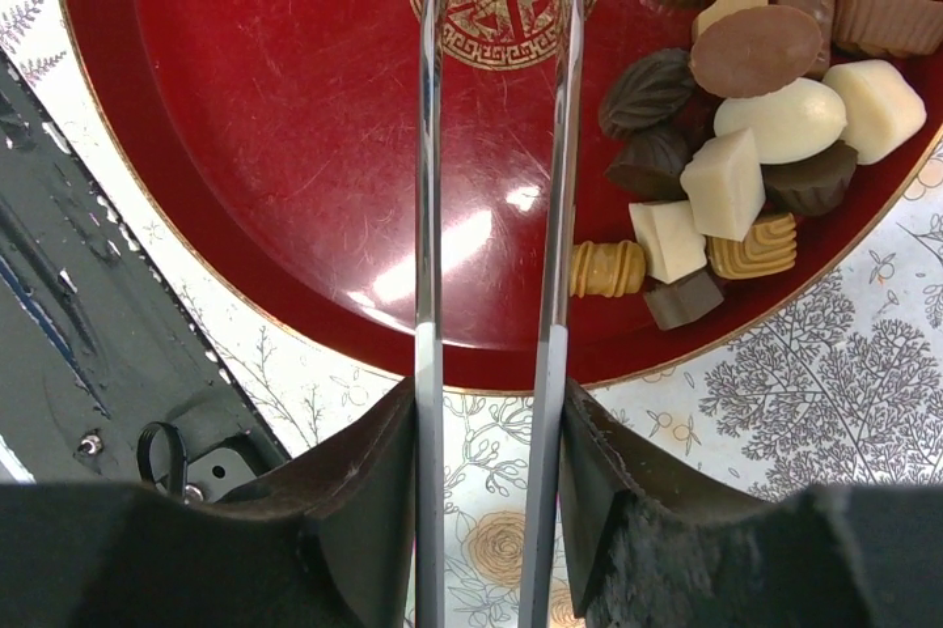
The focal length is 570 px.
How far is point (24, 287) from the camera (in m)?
0.247
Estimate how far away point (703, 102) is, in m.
0.191
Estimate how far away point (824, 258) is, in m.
0.185
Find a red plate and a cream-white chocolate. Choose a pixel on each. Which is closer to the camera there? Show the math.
Red plate: at (257, 90), depth ≈ 21.6 cm
Cream-white chocolate: at (886, 110), depth ≈ 17.1 cm
Compare the depths: 17.1 < 21.6
Answer: cream-white chocolate
